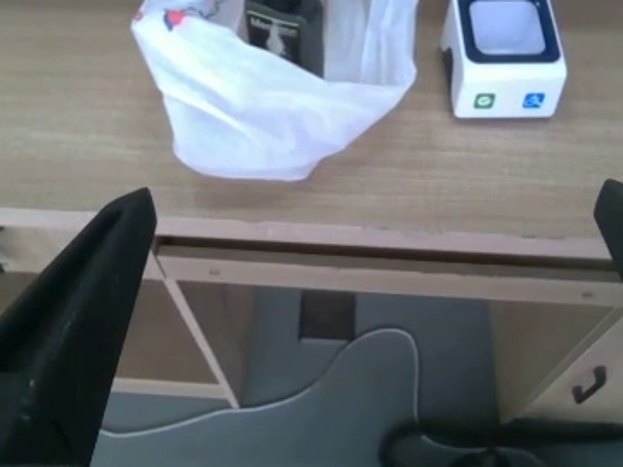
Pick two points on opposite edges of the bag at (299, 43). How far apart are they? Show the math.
Physical size ≈ 23.8 cm
Endpoints: (137, 43), (412, 43)
Size in pixels = 412 − 137 = 275 px
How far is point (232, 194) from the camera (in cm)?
49.8
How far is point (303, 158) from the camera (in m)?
0.48
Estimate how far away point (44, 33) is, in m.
0.62
